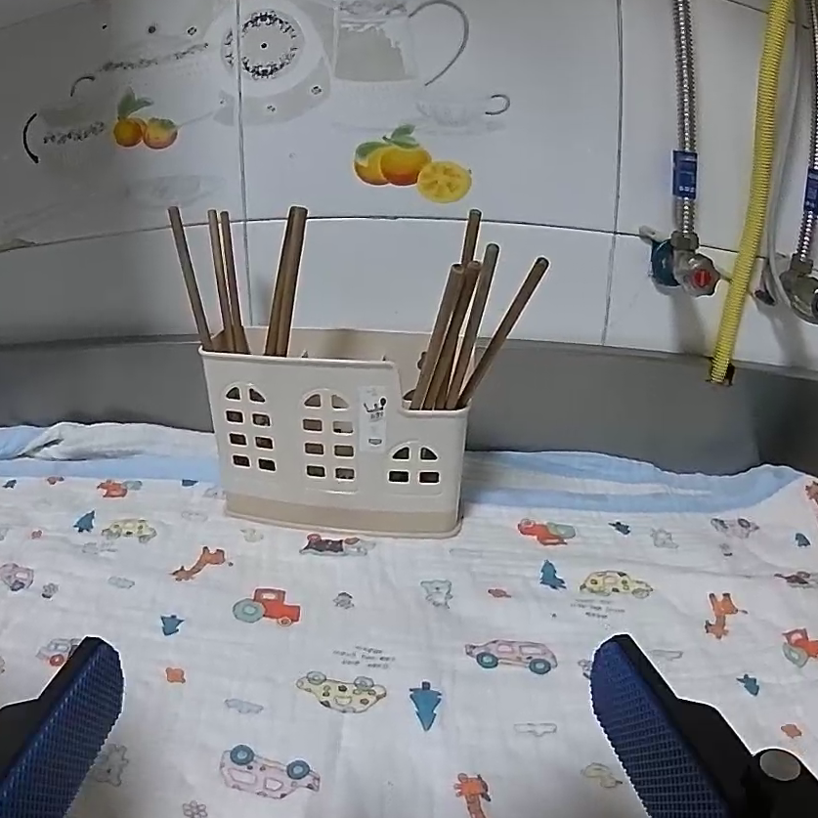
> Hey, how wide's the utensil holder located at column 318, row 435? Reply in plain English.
The width of the utensil holder located at column 318, row 435 is 0.189 m.
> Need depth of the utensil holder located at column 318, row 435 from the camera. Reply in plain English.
Along the camera's viewing axis, the utensil holder located at column 318, row 435 is 0.432 m out.
